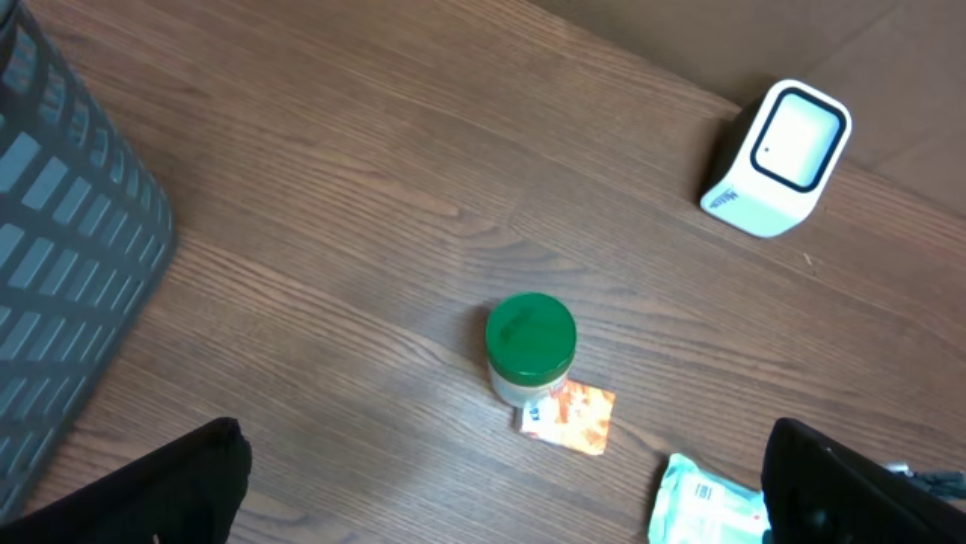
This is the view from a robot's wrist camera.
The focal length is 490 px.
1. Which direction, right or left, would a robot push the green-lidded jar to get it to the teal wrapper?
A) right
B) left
A
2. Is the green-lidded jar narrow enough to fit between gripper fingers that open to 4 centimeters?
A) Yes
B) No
B
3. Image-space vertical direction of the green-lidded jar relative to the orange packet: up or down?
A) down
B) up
B
